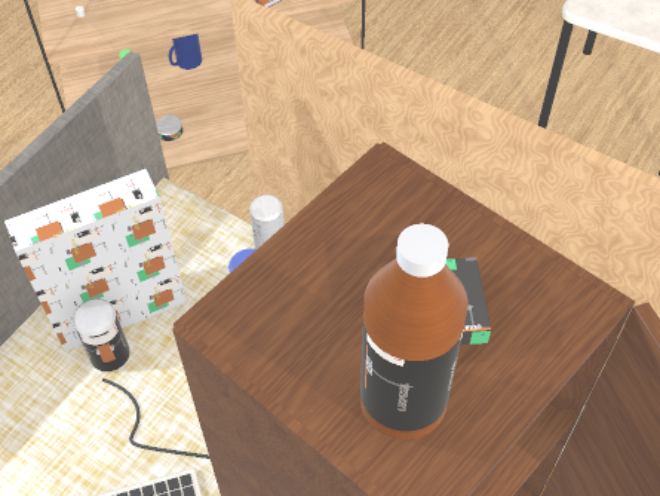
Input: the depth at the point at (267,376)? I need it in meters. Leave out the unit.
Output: 0.74
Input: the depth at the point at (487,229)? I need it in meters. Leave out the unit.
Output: 0.83
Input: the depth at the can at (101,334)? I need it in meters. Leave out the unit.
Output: 1.39
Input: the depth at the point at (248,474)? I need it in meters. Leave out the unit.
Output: 0.91
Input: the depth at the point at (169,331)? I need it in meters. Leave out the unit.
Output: 1.52
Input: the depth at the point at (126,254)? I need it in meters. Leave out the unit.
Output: 1.39
